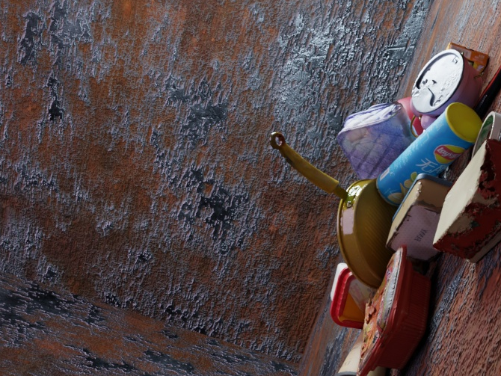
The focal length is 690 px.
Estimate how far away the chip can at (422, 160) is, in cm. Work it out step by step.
Edges: (474, 111), (386, 201)
Actual size across the view ≈ 20.6 cm
Size in pixels = √((474 - 386)² + (201 - 111)²) = 126 px
Distance = focal length × actual size / size in pixels = 690 × 20.6 / 126 = 112.8 cm
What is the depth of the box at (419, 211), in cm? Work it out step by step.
Edges: (429, 174), (409, 256)
Actual size across the view ≈ 12.9 cm
Size in pixels = √((429 - 409)² + (256 - 174)²) = 84 px
Distance = focal length × actual size / size in pixels = 690 × 12.9 / 84 = 106.0 cm
